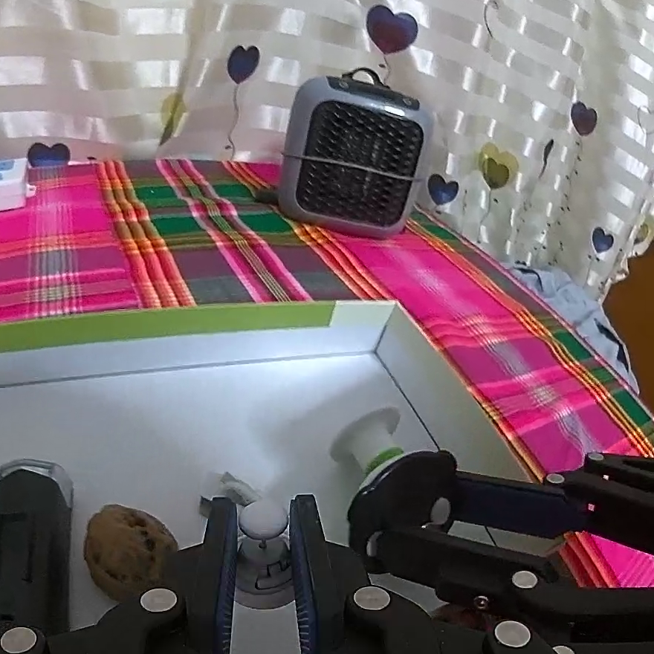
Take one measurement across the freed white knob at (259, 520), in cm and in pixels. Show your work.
True size ≈ 1.2 cm
Edges: (239, 526), (286, 513)
Size in the image = √((286 − 239)² + (526 − 513)²) = 49 px
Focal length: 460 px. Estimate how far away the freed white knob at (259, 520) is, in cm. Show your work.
Depth = focal length × true size ÷ size in the image = 460 × 1.2 ÷ 49 = 11.3 cm
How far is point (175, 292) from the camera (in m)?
0.267
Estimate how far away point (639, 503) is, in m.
0.109
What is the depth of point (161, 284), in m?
0.270
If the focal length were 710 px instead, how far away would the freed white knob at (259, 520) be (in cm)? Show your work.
Depth = focal length × true size ÷ size in the image = 710 × 1.2 ÷ 49 = 17.4 cm
